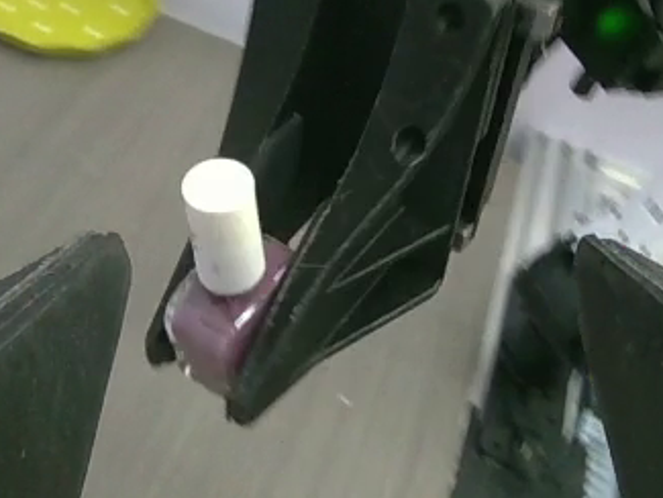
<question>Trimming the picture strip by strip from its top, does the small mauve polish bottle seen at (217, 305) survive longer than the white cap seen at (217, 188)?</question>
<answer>yes</answer>
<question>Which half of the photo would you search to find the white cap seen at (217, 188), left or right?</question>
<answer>left</answer>
